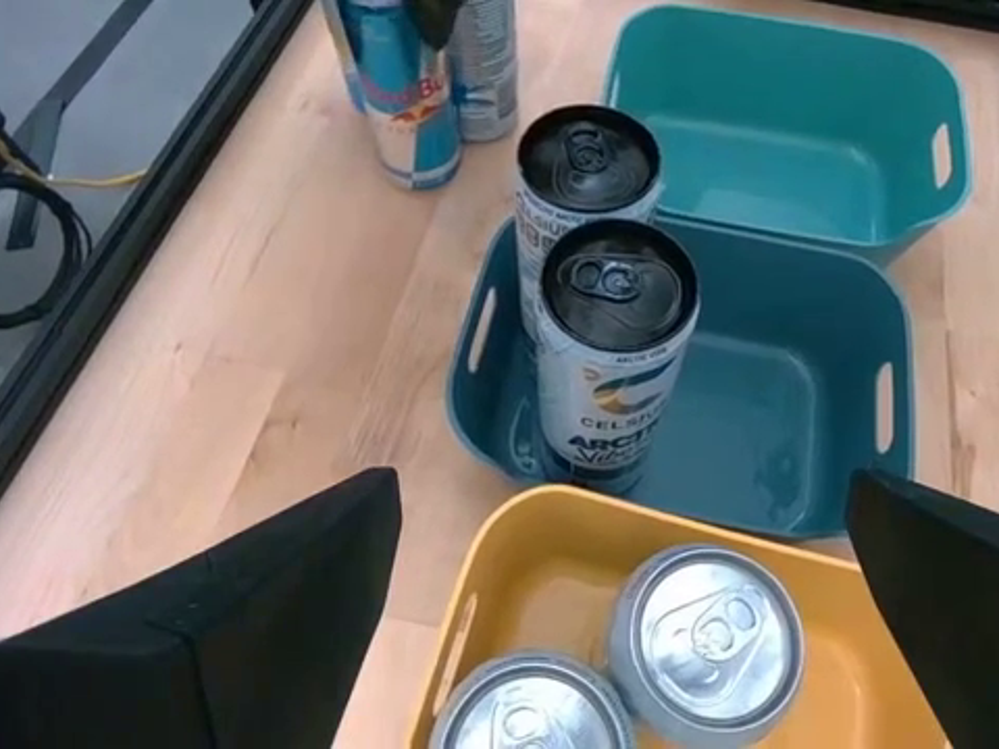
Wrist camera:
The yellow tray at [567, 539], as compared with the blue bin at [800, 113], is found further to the left in the image.
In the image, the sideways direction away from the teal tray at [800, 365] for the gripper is left.
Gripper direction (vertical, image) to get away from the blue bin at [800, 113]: down.
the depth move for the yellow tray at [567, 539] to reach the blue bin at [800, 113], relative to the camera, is farther
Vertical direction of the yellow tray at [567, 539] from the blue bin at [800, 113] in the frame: down
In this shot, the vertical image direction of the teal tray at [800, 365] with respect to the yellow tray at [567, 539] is up.
